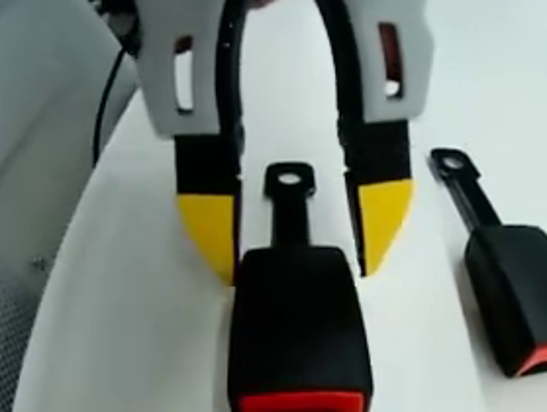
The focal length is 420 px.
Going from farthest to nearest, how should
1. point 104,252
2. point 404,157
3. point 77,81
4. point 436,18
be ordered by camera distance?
1. point 436,18
2. point 77,81
3. point 104,252
4. point 404,157

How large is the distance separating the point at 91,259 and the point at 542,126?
34.7 cm

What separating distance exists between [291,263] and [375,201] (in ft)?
0.134

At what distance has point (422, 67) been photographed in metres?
0.129

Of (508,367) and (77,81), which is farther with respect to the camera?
(77,81)

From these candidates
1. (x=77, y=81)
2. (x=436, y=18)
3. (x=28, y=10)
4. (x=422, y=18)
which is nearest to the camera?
(x=422, y=18)

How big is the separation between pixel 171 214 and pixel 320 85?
6.76 inches

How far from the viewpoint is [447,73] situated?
35.4cm

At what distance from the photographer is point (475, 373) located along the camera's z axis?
148mm

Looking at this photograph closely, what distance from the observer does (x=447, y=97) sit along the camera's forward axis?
1.041 ft

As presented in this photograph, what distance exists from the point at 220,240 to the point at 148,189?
101mm

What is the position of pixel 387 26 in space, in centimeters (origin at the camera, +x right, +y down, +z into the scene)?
(3.5, -6.1, 12.4)

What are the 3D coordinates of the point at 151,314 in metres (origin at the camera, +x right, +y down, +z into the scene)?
(-0.055, 0.047, 0.176)

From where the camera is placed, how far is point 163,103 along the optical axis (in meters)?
0.136

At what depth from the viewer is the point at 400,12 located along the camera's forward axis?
12.0cm

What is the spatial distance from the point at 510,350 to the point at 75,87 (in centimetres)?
35.4

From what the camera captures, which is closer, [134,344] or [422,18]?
[422,18]

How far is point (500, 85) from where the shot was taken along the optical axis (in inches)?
13.71

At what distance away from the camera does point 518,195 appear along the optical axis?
0.229 meters

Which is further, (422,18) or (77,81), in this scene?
(77,81)

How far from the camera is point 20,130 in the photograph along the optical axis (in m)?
0.269

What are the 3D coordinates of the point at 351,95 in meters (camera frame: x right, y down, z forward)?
(0.026, -0.038, 0.136)

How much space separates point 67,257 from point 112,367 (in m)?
0.076
